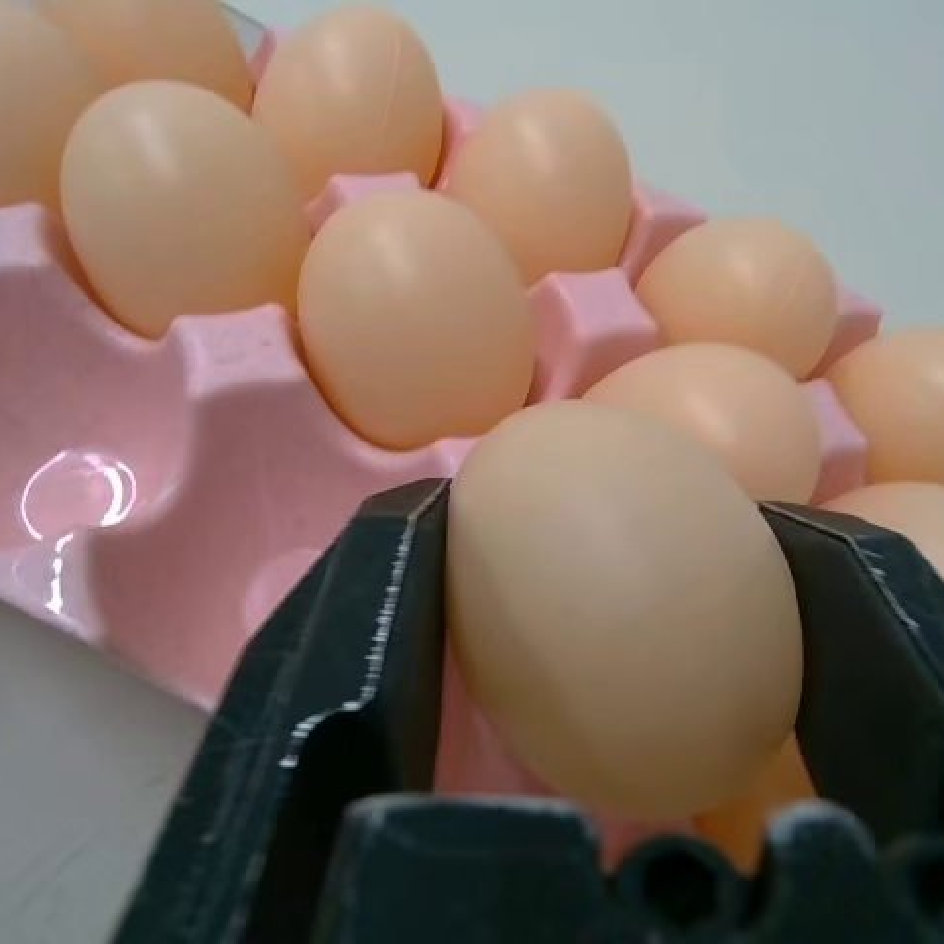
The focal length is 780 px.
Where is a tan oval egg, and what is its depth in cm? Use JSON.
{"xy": [624, 614], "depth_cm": 7.5}
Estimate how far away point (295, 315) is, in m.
0.130
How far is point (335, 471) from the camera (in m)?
0.121
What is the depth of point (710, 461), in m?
0.087
